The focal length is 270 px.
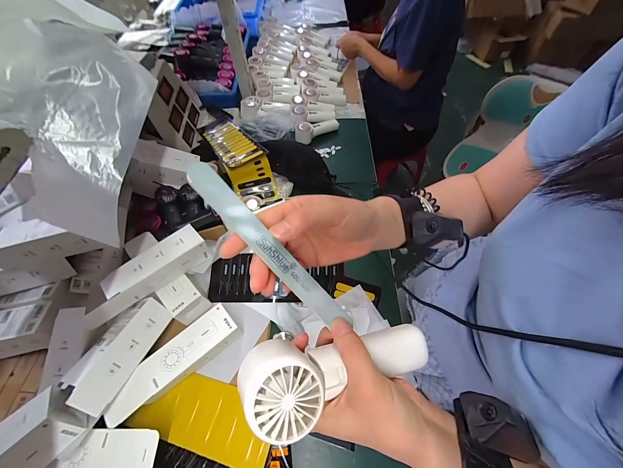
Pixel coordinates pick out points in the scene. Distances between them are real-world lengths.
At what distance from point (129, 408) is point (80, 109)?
1.523 ft

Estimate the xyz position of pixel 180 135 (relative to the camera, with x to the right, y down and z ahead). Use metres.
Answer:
(-0.367, -0.277, 0.759)

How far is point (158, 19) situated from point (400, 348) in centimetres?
176.3

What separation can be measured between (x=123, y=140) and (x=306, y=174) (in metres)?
0.574

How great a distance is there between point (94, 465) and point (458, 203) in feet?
2.099

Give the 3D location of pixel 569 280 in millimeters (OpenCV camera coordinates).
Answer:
(189, 34, 198)

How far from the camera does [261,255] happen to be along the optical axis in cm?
20.9

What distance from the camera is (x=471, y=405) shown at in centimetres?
20.2

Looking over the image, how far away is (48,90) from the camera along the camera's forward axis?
0.646ft

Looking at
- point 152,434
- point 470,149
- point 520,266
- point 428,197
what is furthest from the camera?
point 470,149

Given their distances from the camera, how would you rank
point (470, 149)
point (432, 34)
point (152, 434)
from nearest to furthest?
point (152, 434), point (432, 34), point (470, 149)

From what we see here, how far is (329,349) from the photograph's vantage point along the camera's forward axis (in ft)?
0.724

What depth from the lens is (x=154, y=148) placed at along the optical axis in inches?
26.67

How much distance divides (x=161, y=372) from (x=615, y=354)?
56.5 centimetres

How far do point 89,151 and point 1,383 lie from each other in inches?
25.60

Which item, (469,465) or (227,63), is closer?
(469,465)

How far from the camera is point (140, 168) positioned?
650 millimetres

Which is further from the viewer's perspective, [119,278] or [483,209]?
[119,278]

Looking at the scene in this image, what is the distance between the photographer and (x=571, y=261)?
0.647 ft

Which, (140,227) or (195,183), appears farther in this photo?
(140,227)

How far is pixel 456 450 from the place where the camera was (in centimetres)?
20.0

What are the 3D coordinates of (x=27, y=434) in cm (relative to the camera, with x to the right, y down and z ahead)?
(-38.4, 27.1, 36.6)

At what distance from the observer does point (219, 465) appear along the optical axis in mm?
446
